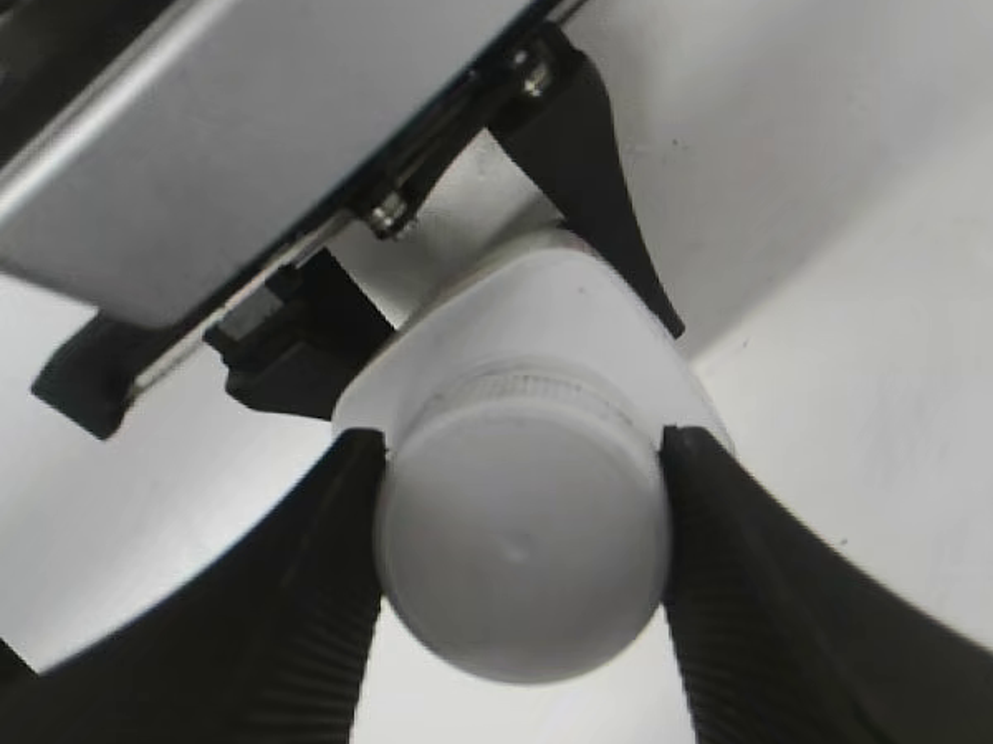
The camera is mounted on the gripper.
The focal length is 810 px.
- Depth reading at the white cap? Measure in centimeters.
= 9
